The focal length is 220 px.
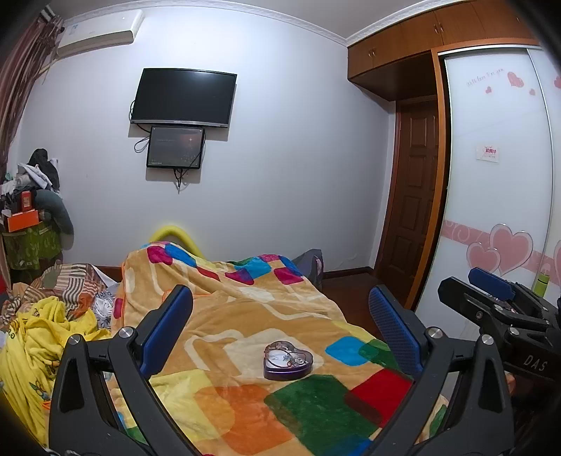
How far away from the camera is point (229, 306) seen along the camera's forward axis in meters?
0.525

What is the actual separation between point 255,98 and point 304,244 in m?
1.322

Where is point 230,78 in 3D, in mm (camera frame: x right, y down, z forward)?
(-367, -1081, 1272)

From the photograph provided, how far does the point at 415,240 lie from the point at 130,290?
2163mm

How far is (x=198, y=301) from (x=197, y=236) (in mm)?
1048

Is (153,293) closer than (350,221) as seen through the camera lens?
Yes

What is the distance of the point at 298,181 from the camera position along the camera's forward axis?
1.766m

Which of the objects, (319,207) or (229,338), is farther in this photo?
(319,207)

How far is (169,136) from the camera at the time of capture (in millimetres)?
1225

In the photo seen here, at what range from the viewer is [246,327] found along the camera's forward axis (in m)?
0.474

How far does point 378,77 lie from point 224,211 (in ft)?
5.982

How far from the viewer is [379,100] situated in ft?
6.256

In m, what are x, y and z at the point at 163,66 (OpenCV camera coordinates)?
(-0.883, -1.205, 1.102)

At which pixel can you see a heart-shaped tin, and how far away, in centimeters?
(288, 365), 35.7 centimeters

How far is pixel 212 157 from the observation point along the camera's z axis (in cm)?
145.2

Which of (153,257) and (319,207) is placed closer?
(153,257)

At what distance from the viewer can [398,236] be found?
6.507 ft

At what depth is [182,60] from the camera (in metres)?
1.146

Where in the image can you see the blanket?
(245,414)
